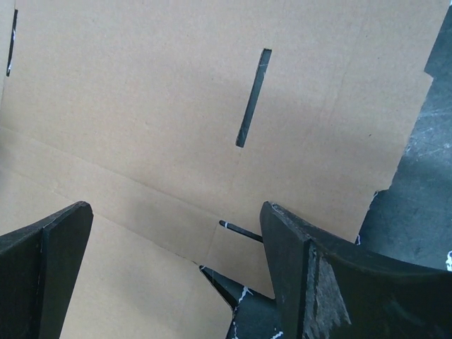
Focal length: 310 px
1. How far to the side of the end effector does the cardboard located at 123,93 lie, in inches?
It comes to 1.3 inches to the left.
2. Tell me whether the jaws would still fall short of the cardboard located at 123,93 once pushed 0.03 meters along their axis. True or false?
True.
